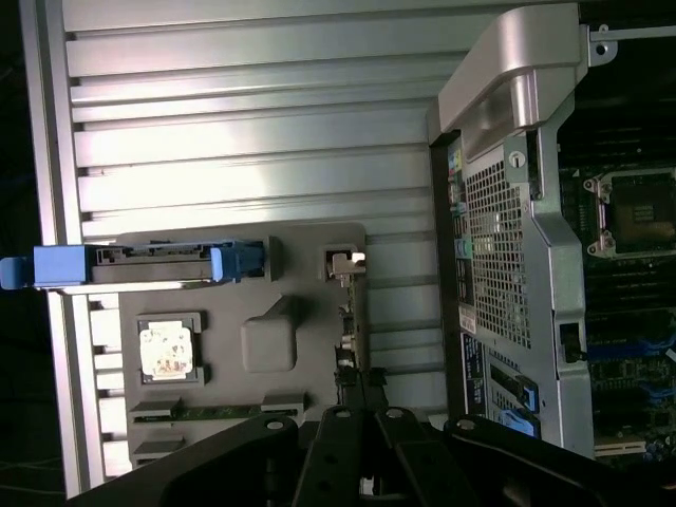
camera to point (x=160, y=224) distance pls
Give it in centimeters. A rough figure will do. 37 cm from the camera.
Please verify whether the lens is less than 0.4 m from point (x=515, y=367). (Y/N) Y
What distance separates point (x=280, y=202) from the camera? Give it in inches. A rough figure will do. Point (x=280, y=202) sits about 15 in away.
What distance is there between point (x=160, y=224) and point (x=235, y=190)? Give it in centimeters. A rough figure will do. Around 7 cm, point to point.
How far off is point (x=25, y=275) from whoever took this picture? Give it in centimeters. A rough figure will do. 21 cm from the camera.
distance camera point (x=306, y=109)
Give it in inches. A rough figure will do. It's about 14 in away.
